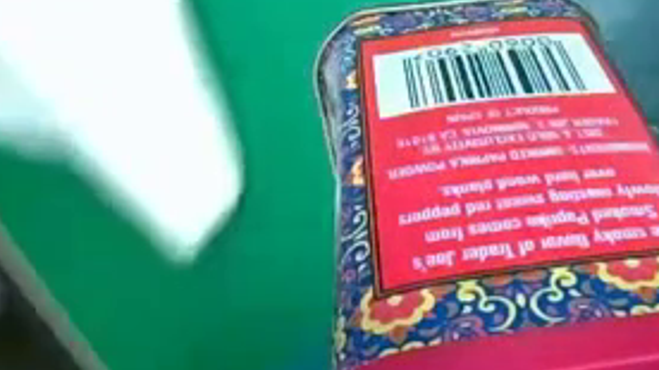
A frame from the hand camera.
Input: Give me the direct distance from the point at <471, 75> to the point at <404, 125>. [mm]
Output: About 14 millimetres.
Input: Let me know the depth of the point at <96, 118>. [mm]
Output: About 404 millimetres.
Input: How far from the camera would you say the point at <471, 75> is? [mm]
Output: About 103 millimetres.
Input: Could you estimate how far the point at <94, 232> is from the camera? [mm]
Output: About 446 millimetres.
